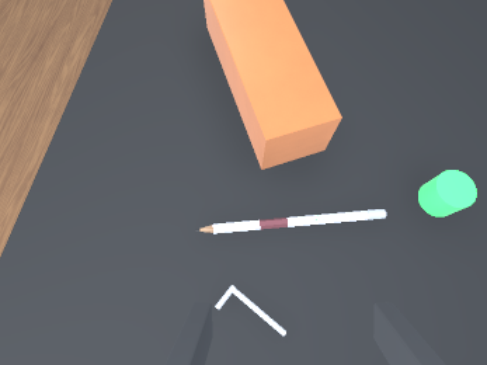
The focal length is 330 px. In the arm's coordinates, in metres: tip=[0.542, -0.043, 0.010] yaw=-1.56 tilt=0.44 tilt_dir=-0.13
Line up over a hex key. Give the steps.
Hex key: pixel (251, 306)
Where the gripper would land: (269, 312)
Offset right in the picture ≈ -0.012 m
Offset up in the picture ≈ 0.003 m
Picture right, in the arm's axes = (cos(yaw), sin(yaw)) = (cos(-1.56), sin(-1.56)) = (0.011, -1.000)
Picture up, in the arm's axes = (-sin(yaw), cos(yaw)) = (1.000, 0.011)
Move = offset right · picture right + offset up · picture up = -0.012 · (0.011, -1.000) + 0.003 · (1.000, 0.011) = (0.003, 0.012) m
Target = tip + move = (0.542, -0.043) + (0.003, 0.012) = (0.545, -0.031) m
Length of the move = √(0.003² + 0.012²) = 0.012 m
Lined up before the move (within 0.02 m)? 0.012 < 0.02, so yes
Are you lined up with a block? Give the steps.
Block: pixel (268, 66)
Where the gripper would land: (269, 312)
Offset right in the picture ≈ -0.001 m
Offset up in the picture ≈ 0.162 m
Picture right, in the arm's axes = (cos(yaw), sin(yaw)) = (cos(-1.56), sin(-1.56)) = (0.011, -1.000)
Picture up, in the arm's axes = (-sin(yaw), cos(yaw)) = (1.000, 0.011)
Move = offset right · picture right + offset up · picture up = -0.001 · (0.011, -1.000) + 0.162 · (1.000, 0.011) = (0.162, 0.003) m
Target = tip + move = (0.542, -0.043) + (0.162, 0.003) = (0.704, -0.040) m
Length of the move = √(0.162² + 0.003²) = 0.162 m
Lined up (within 0.02 m)? 0.162 ≥ 0.02, so no
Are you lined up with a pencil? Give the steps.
Pencil: pixel (294, 221)
Where the gripper would land: (269, 312)
Offset right in the picture ≈ 0.019 m
Offset up in the picture ≈ 0.062 m
Picture right, in the arm's axes = (cos(yaw), sin(yaw)) = (cos(-1.56), sin(-1.56)) = (0.011, -1.000)
Picture up, in the arm's axes = (-sin(yaw), cos(yaw)) = (1.000, 0.011)
Move = offset right · picture right + offset up · picture up = 0.019 · (0.011, -1.000) + 0.062 · (1.000, 0.011) = (0.062, -0.018) m
Target = tip + move = (0.542, -0.043) + (0.062, -0.018) = (0.604, -0.061) m
Length of the move = √(0.062² + (-0.018)²) = 0.065 m
Lined up (within 0.02 m)? 0.065 ≥ 0.02, so no
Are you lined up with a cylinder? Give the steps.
Cylinder: pixel (447, 194)
Where the gripper would land: (269, 312)
Offset right in the picture ≈ 0.124 m
Offset up in the picture ≈ 0.077 m
Picture right, in the arm's axes = (cos(yaw), sin(yaw)) = (cos(-1.56), sin(-1.56)) = (0.011, -1.000)
Picture up, in the arm's axes = (-sin(yaw), cos(yaw)) = (1.000, 0.011)
Move = offset right · picture right + offset up · picture up = 0.124 · (0.011, -1.000) + 0.077 · (1.000, 0.011) = (0.078, -0.123) m
Target = tip + move = (0.542, -0.043) + (0.078, -0.123) = (0.620, -0.166) m
Length of the move = √(0.078² + (-0.123)²) = 0.146 m
Lined up (within 0.02 m)? 0.146 ≥ 0.02, so no
